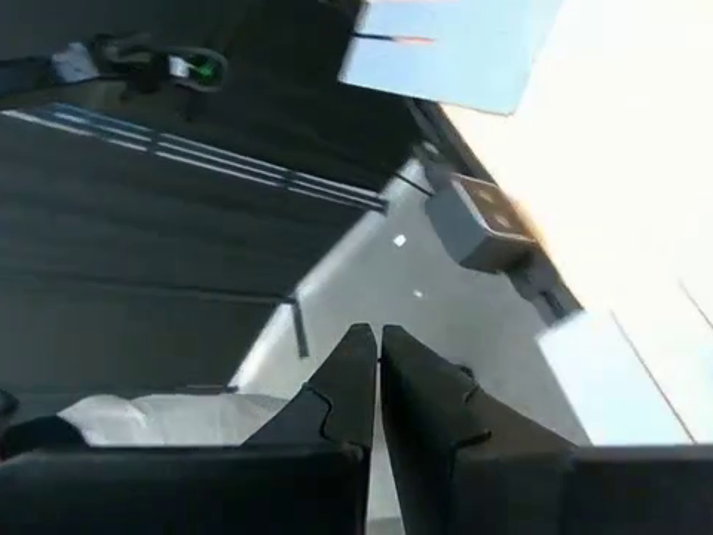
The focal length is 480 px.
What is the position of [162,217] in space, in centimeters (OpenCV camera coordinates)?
(-44.8, -11.5, 108.9)

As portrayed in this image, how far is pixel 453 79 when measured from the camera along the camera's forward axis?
32.9cm

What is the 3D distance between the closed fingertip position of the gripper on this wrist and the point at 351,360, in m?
0.03

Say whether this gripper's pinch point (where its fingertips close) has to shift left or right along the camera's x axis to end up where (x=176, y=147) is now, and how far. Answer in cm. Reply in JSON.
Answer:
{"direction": "left", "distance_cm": 37.3}

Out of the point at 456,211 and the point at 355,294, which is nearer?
the point at 456,211

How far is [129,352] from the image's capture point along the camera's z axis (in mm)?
1417

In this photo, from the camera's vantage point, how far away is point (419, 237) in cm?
123.0

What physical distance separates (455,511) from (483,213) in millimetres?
195

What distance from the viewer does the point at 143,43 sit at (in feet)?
1.67

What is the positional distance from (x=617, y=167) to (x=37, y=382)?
1.57 metres

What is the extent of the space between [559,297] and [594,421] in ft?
0.22

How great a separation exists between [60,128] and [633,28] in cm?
89.8

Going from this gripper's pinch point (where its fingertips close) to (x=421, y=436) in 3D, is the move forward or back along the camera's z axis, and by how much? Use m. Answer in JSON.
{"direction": "back", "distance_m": 0.039}

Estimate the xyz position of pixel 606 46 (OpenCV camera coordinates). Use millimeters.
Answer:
(139, -122, 270)

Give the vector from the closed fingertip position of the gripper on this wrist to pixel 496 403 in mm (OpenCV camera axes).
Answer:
(14, 1, -40)

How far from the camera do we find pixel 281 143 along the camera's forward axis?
40.94 inches

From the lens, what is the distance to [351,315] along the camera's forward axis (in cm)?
139.7

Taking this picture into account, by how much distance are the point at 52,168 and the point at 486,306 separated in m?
0.93

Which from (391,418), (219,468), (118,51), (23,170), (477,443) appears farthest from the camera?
(23,170)

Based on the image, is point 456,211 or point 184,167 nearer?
point 456,211

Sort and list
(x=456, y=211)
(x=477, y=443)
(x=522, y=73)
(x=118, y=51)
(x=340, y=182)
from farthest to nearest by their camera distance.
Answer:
(x=340, y=182) → (x=118, y=51) → (x=522, y=73) → (x=456, y=211) → (x=477, y=443)

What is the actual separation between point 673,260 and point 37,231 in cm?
111.7

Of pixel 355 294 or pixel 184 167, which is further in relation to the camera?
pixel 355 294

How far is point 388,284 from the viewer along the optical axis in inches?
51.06

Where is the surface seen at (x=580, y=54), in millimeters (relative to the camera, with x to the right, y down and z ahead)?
(129, -123, 280)

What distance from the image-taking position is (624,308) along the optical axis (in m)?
0.25

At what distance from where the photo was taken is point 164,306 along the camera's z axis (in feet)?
4.36
